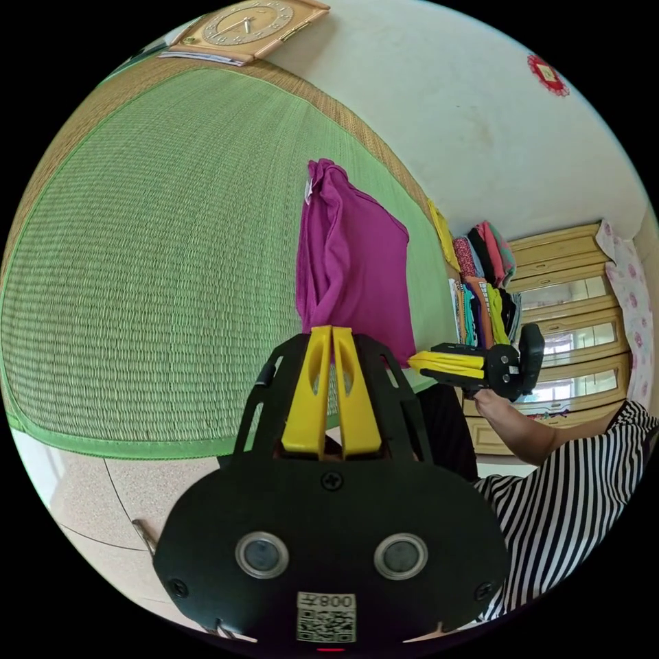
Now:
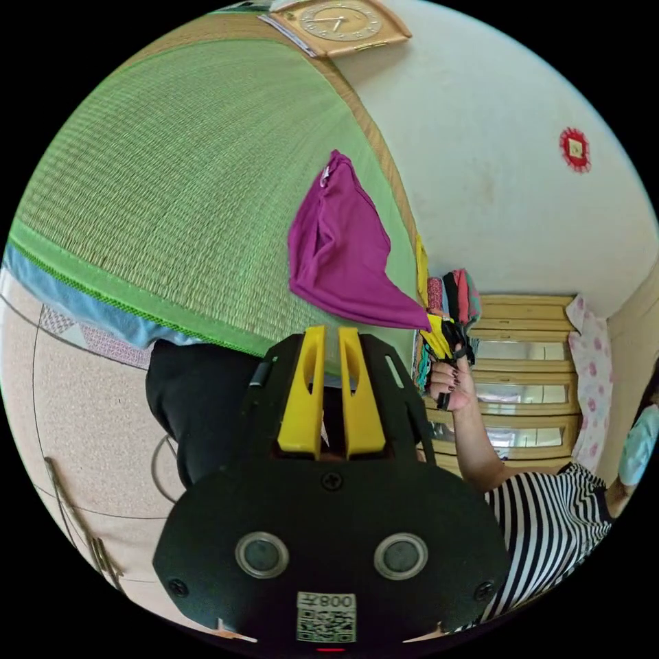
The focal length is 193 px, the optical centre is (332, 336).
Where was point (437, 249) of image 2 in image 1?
[453, 207]
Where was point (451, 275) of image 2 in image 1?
[475, 231]
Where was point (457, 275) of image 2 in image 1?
[481, 229]
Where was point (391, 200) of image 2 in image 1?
[390, 179]
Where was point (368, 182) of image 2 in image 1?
[361, 175]
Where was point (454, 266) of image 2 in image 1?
[475, 221]
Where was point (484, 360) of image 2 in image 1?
[531, 311]
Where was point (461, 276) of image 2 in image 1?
[485, 229]
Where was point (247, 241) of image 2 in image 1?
[259, 339]
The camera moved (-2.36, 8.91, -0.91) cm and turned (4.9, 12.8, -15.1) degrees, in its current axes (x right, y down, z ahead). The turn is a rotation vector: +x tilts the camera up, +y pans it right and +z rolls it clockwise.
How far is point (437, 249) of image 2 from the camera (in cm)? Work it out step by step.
Same point in image 1: (453, 207)
Lens distortion: too large to triangulate
Estimated depth ≈ 125.2 cm
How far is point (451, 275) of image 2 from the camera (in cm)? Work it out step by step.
Same point in image 1: (475, 231)
Lens distortion: too large to triangulate
Estimated depth ≈ 136.3 cm
